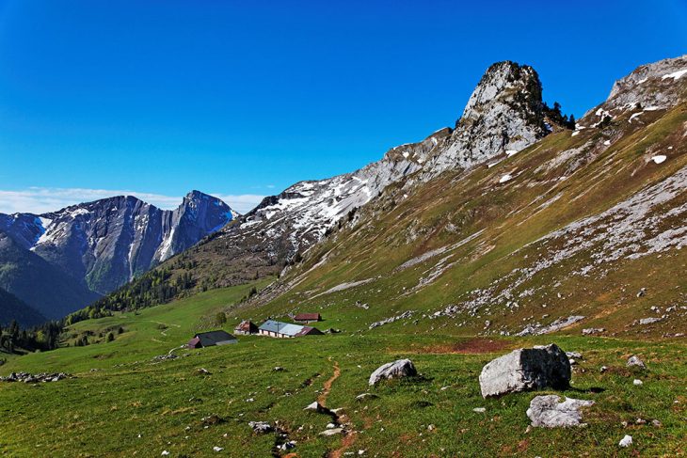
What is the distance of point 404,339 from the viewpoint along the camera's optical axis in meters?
58.2

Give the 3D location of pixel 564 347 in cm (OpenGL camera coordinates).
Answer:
(2060, -1107, -3794)

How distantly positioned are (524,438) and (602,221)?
68.9 meters

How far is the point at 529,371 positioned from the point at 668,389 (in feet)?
20.2

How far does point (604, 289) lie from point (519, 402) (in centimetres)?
4352

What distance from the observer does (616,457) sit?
14.2 m

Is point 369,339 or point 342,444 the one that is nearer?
point 342,444

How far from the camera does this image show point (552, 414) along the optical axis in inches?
690

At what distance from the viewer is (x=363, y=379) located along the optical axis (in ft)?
110

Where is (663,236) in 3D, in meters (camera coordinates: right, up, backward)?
(45.83, -1.08, -58.12)

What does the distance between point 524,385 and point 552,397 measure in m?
2.35

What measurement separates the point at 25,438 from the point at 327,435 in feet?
70.7

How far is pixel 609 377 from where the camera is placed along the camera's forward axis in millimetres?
22953

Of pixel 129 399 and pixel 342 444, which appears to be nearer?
pixel 342 444

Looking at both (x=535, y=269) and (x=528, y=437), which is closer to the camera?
(x=528, y=437)

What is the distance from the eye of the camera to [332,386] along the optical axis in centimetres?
3362

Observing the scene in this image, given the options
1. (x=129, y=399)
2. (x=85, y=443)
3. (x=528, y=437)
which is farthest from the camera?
(x=129, y=399)

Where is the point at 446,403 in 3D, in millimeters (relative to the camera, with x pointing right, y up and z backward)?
(5832, -9907, -23000)

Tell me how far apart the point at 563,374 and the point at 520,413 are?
4.30 metres

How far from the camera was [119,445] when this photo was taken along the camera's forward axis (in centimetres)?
2488

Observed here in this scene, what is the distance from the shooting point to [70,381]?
47.5 m

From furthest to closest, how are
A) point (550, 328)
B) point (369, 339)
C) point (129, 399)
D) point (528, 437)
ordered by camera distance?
point (369, 339) → point (550, 328) → point (129, 399) → point (528, 437)

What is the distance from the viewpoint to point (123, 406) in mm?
33969
